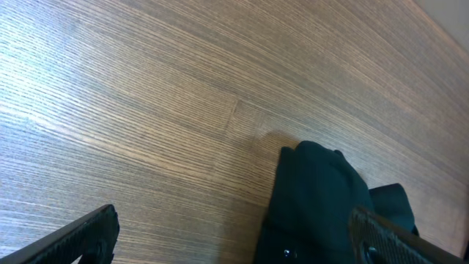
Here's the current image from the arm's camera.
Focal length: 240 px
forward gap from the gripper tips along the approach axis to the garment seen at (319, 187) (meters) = 0.12
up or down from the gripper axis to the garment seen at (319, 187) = down
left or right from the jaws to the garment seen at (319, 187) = right
